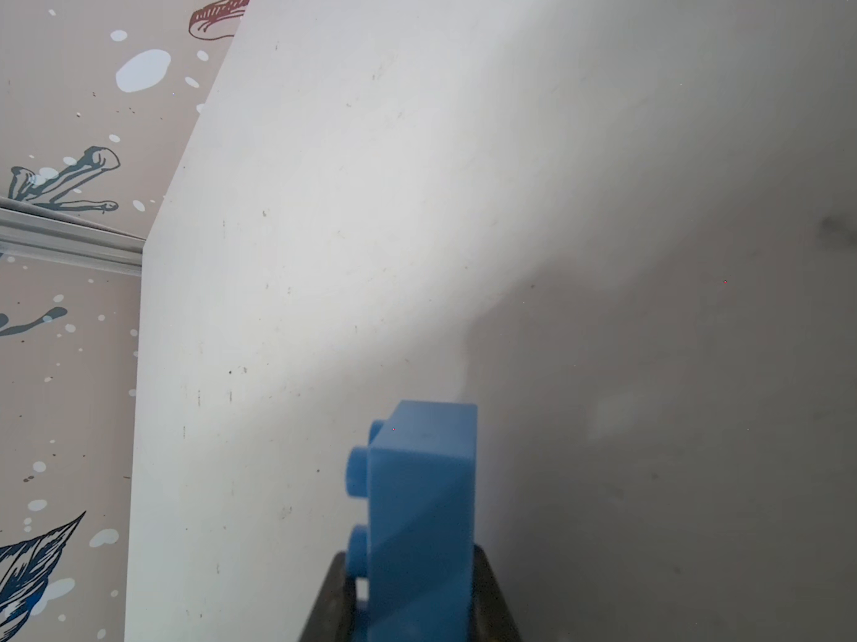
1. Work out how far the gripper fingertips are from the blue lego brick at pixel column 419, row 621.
24 millimeters in a straight line.
